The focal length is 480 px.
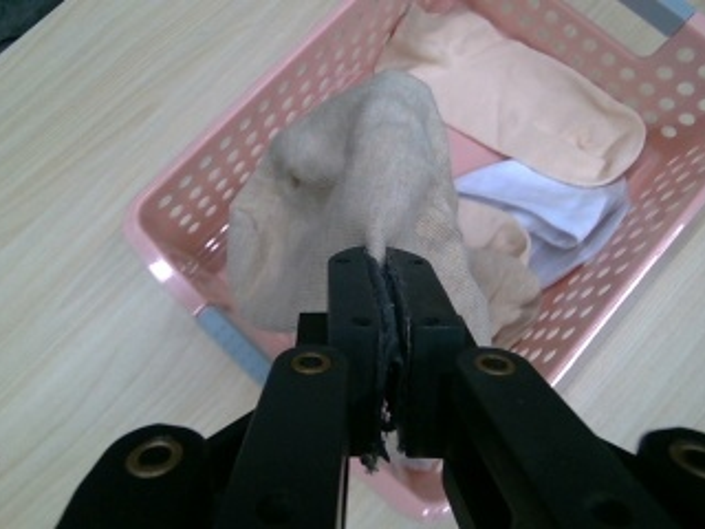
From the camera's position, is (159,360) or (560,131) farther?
(560,131)

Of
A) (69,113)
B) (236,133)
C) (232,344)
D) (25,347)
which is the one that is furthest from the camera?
(69,113)

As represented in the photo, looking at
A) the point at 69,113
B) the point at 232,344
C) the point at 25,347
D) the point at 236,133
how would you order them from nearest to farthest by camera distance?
the point at 232,344 → the point at 236,133 → the point at 25,347 → the point at 69,113

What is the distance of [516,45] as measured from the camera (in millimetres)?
346

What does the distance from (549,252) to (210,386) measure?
0.23m

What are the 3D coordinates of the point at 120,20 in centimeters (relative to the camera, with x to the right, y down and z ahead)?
(-17.5, -18.3, 35.2)

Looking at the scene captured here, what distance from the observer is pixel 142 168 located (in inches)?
12.97

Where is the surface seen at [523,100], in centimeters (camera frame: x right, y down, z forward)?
(12.0, -11.5, 34.0)

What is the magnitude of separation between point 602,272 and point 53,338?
0.34 metres

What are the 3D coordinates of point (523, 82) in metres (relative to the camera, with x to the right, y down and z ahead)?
(0.121, -0.129, 0.343)

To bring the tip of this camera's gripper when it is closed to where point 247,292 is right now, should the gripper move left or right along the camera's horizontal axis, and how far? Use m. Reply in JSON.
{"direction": "left", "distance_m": 0.045}

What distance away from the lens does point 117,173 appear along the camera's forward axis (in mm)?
328

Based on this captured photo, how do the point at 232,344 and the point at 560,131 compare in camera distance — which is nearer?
the point at 232,344

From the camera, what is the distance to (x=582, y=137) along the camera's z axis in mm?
334

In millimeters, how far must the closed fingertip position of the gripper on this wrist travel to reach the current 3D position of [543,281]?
226

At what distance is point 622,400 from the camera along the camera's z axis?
30.9 centimetres

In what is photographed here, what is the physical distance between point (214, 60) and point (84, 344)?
0.22m

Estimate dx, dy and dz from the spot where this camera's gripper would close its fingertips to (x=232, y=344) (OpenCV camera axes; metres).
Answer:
(-0.062, 0.031, 0.111)

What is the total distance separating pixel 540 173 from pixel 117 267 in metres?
0.29

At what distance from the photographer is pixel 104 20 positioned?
351mm

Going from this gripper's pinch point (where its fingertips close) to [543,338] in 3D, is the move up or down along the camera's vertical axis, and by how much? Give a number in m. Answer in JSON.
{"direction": "down", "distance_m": 0.033}

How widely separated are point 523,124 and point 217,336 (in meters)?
0.25

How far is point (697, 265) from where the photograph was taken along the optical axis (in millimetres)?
327

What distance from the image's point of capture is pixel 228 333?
225 millimetres

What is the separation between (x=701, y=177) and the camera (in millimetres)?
258

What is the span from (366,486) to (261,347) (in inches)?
4.92
